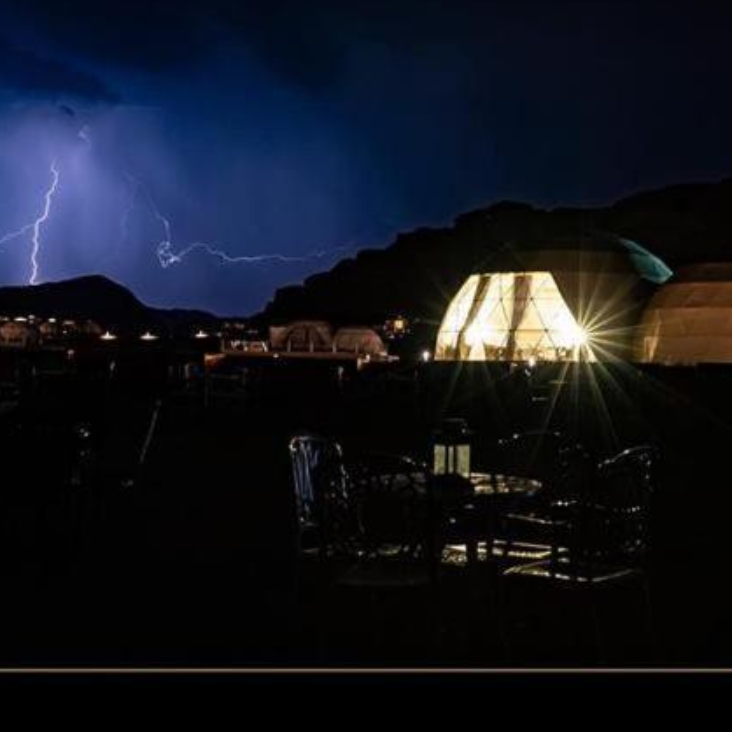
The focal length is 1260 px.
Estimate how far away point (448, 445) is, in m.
5.619
